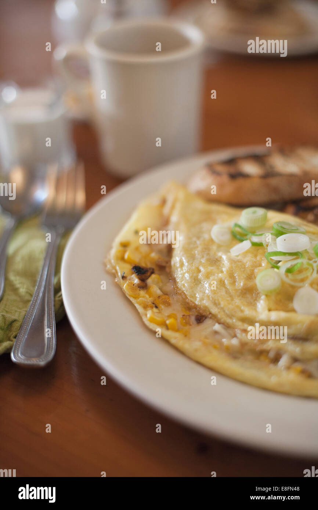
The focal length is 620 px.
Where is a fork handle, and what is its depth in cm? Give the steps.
Location: (40, 316)
Edge pixels: (29, 366), (56, 231)
Apparent size = √((56 - 29)² + (366 - 231)²) = 138 px
Actual size ≈ 7.4 cm
Distance = focal length · actual size / apparent size = 620 · 7.4 / 138 = 33.2 cm
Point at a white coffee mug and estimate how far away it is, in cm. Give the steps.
Location: (144, 90)
Edge pixels: (141, 19), (147, 168)
Apparent size = √((147 - 141)² + (168 - 19)²) = 149 px
Actual size ≈ 11.3 cm
Distance = focal length · actual size / apparent size = 620 · 11.3 / 149 = 47.0 cm
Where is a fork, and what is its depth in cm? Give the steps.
Location: (43, 295)
Edge pixels: (29, 366), (75, 164)
Apparent size = √((75 - 29)² + (366 - 164)²) = 207 px
Actual size ≈ 12.5 cm
Distance = focal length · actual size / apparent size = 620 · 12.5 / 207 = 37.4 cm
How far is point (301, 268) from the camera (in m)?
0.327
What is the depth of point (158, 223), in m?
0.389
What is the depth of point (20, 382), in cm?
32.8
